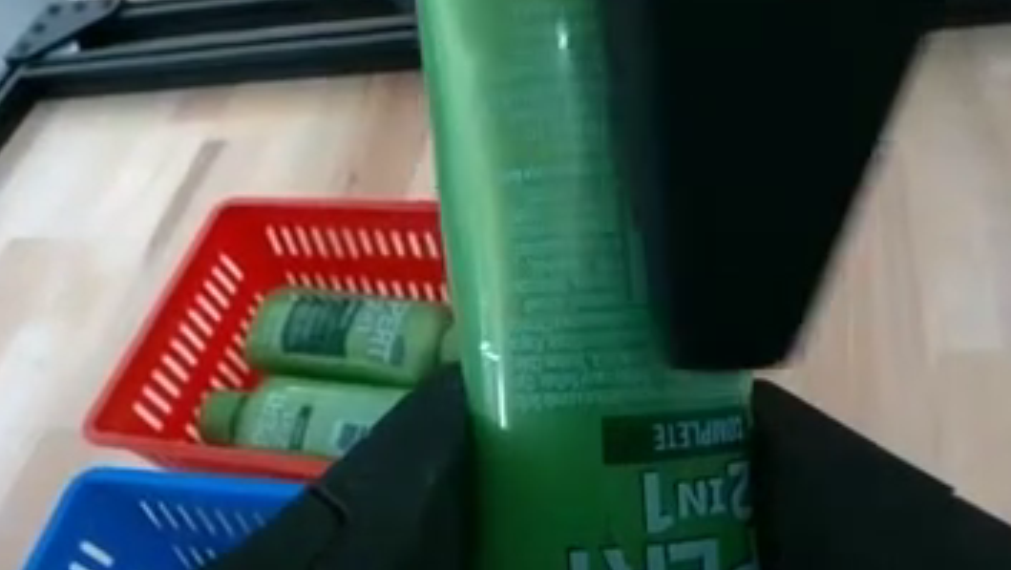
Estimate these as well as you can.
The physical width of the bottle at (327, 333) comes out to 0.033 meters.
The distance separating the bottle at (327, 333) and the blue basket at (144, 525) is roughly 0.091 meters.
